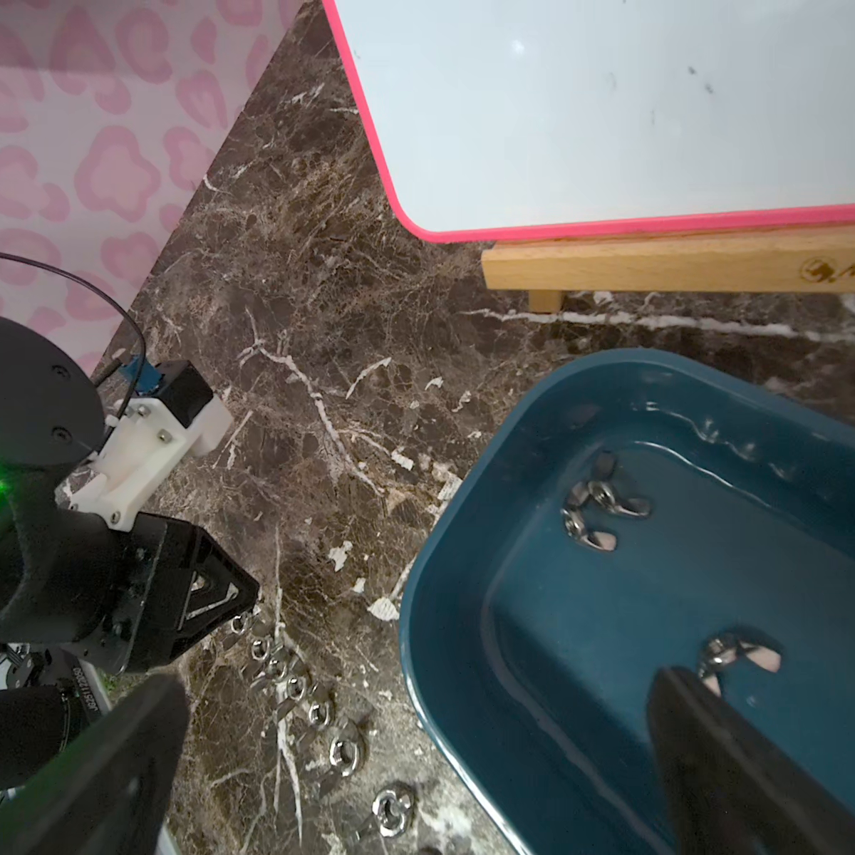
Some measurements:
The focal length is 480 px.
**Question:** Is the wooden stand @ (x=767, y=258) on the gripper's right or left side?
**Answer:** My answer: right.

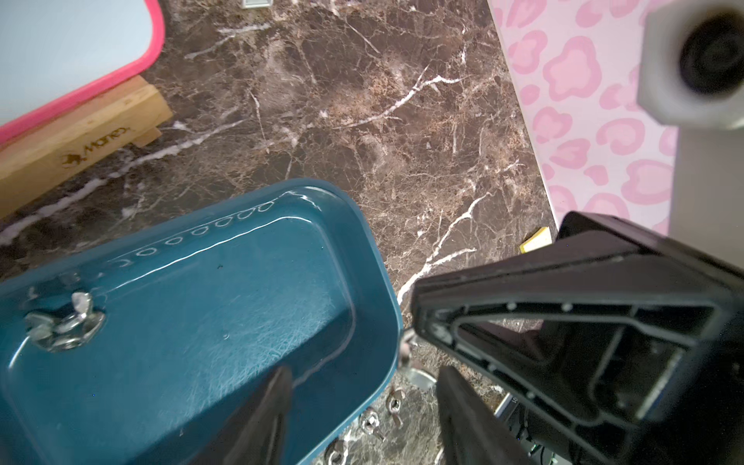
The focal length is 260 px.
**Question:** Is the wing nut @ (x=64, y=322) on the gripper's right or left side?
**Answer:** My answer: left.

